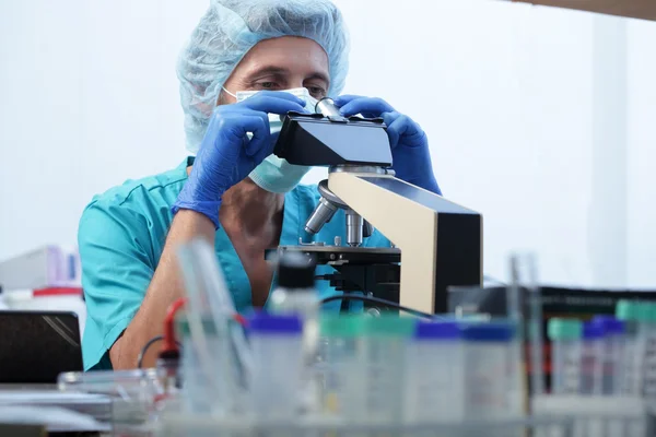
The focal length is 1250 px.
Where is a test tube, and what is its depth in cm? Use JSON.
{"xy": [276, 366], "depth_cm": 89.9}
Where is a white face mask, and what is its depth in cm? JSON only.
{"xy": [273, 164], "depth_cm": 192.4}
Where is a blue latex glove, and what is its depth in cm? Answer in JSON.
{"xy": [232, 150], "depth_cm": 173.5}
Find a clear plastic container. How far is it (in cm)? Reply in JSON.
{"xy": [302, 306], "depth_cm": 92.1}
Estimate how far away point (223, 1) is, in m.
2.08
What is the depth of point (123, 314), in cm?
179.6
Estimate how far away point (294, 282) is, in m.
0.92
